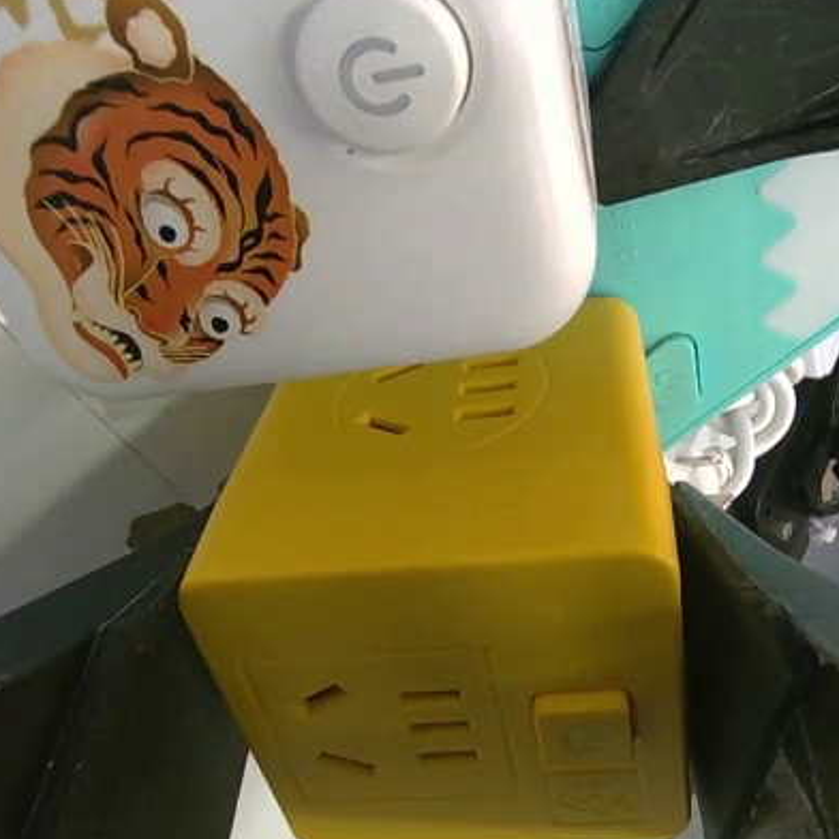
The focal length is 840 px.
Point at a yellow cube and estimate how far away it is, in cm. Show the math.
Location: (431, 606)
Edges: (182, 594), (675, 567)
Size in pixels = sqrt((675 - 182)^2 + (594 - 567)^2) = 494 px
Real size ≈ 5.6 cm
Depth = focal length * real size / size in pixels = 840 * 5.6 / 494 = 9.5 cm
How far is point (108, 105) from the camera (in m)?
0.06
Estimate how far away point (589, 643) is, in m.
0.10
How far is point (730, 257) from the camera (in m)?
0.13
